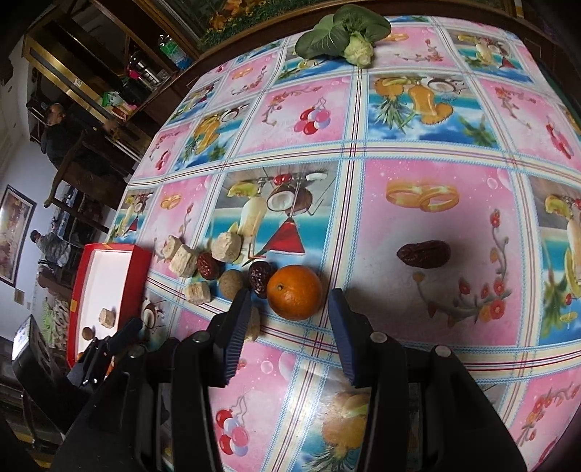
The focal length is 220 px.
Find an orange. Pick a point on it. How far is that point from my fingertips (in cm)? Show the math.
Where the fingertips would meet: at (290, 301), depth ≈ 12.9 cm
Orange: at (295, 291), depth ≈ 11.7 cm
Forward = object depth - fingertip depth = 11.7 - 12.9 = -1.2 cm
Right of the fingertips ≈ 0.3 cm
Down from the fingertips ≈ -0.9 cm
Total distance = √(forward² + right² + down²) = √((-1.2)² + 0.3² + (-0.9)²) = 1.5 cm
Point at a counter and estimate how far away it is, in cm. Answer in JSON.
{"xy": [436, 174], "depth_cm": 12.9}
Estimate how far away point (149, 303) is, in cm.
21.5
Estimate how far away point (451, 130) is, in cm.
13.3
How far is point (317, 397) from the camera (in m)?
0.112
